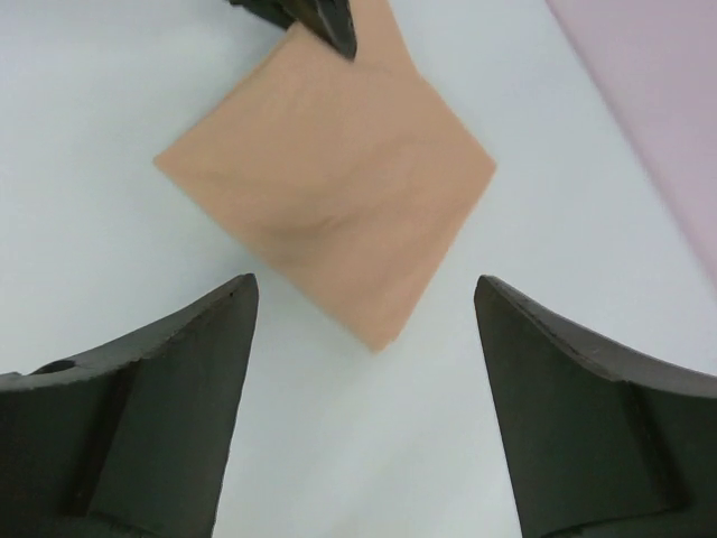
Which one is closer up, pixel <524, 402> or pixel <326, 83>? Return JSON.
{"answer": "pixel <524, 402>"}
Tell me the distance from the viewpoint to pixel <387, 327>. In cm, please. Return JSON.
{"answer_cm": 39.1}
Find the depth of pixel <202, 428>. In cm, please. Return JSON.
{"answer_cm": 11.0}
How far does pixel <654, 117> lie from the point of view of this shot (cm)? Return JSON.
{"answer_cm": 46.3}
